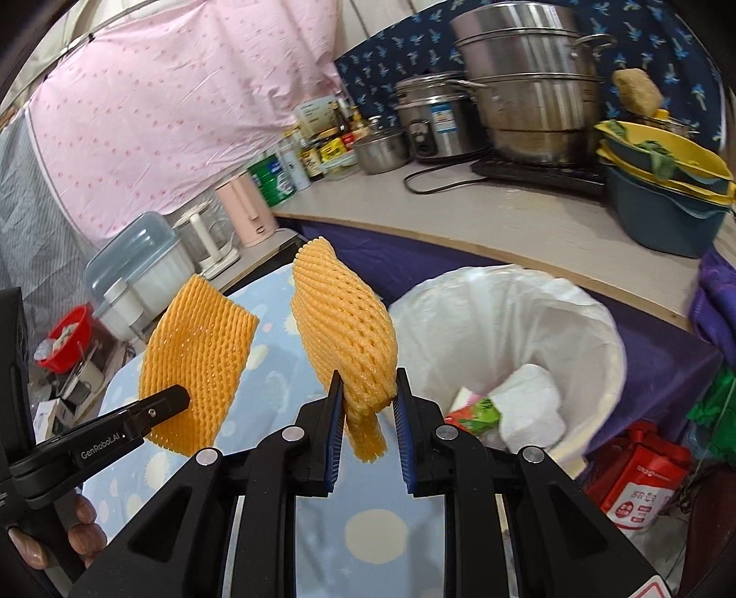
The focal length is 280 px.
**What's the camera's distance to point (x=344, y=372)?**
about 11.2cm

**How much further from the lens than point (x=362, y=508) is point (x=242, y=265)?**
about 58.6cm

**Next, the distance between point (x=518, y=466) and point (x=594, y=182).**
about 46.9cm

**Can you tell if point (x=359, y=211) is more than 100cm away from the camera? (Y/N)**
N

